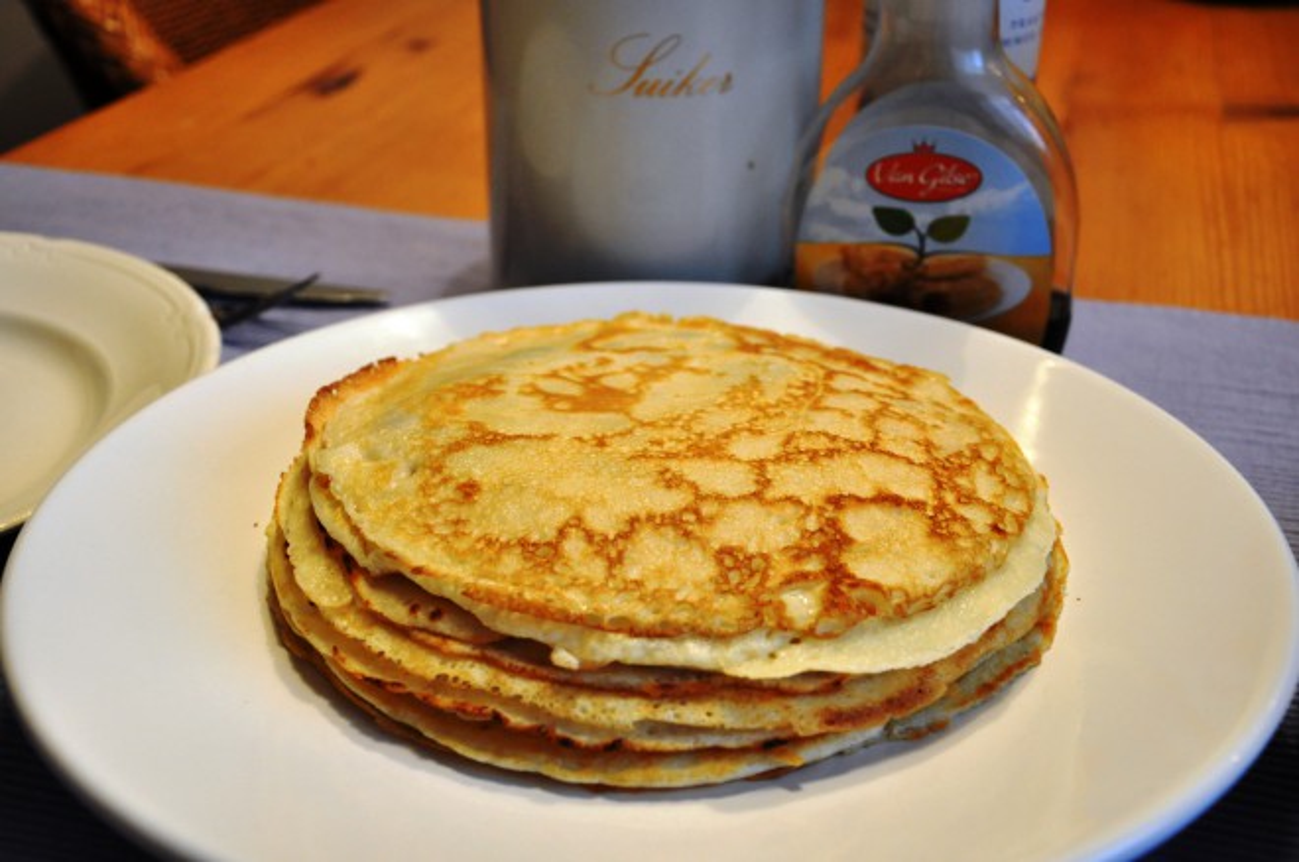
Please tell me the depth of the cursive lettering on jar as seen from the camera. Reply in plain English.
Answer:
It's 648 mm away.
Please tell me the depth of the bottle label at (929, 229) as seen from the camera. Reply in plain English.
Answer:
It's 655 mm away.
Please tell me the depth of the pancake at (658, 552) as seen from the camera. Reply in plain English.
Answer:
It's 499 mm away.
Please tell me the depth of the spot at pixel (1172, 343) as seen from the camera. Reply in plain English.
Answer:
It's 712 mm away.
Please tell me the depth of the spot at pixel (138, 522) as seen from the camera. Reply in plain English.
Answer:
It's 543 mm away.
Please tell me the depth of the spot at pixel (42, 420) as seen from the camera. Reply in plain English.
Answer:
It's 627 mm away.
Distance of the spot at pixel (99, 506) from the lens? Reply in plain English.
Answer:
Estimated at 542 mm.
Estimate, in the real 3D scene, the distance from the pancake at (658, 552) to the cursive lettering on jar at (654, 75). Reply in plain English.
Answer:
roughly 209 mm
